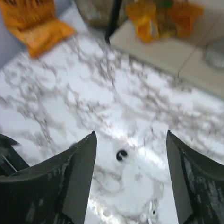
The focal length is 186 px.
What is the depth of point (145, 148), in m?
0.413
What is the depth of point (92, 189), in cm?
39.3
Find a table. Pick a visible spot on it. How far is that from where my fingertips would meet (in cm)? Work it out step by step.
Where the fingertips would meet: pixel (131, 139), depth ≈ 14.9 cm
Table: pixel (57, 94), depth ≈ 51.1 cm
Forward = object depth − fingertip depth = 51.1 − 14.9 = 36.2 cm
Right of the fingertips ≈ -21.9 cm
Down from the fingertips ≈ -7.4 cm
Distance = √(forward² + right² + down²) = √(36.2² + (-21.9)² + (-7.4)²) = 43.0 cm
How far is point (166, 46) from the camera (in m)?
0.489
